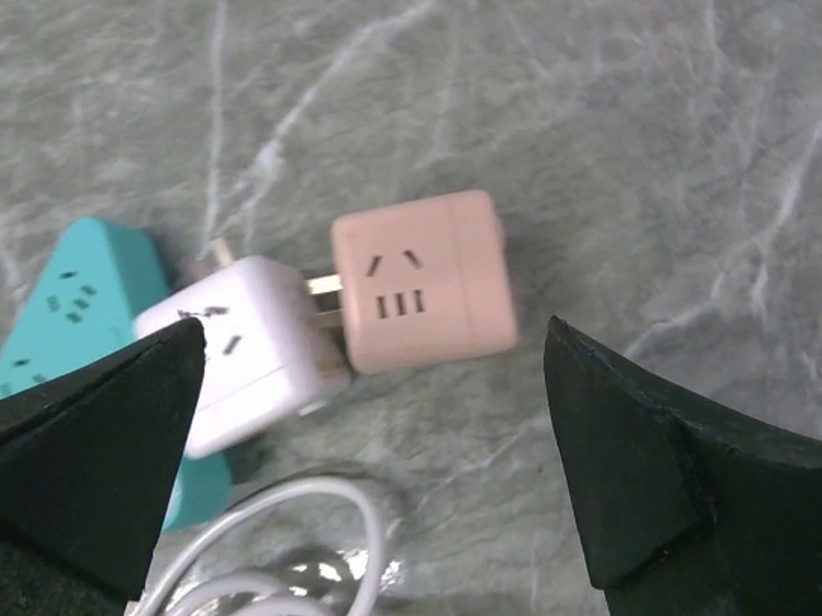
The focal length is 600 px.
Input: Estimate from the photo: is the pink cube adapter at (423,282) more than 42 mm from the gripper's fingertips in a straight line?
(A) Yes (B) No
Output: (A) Yes
Input: which direction does the pink cube adapter at (423,282) need to be dragged to reach the white cube adapter at (247,342), right or left?
(A) left (B) right
Output: (A) left
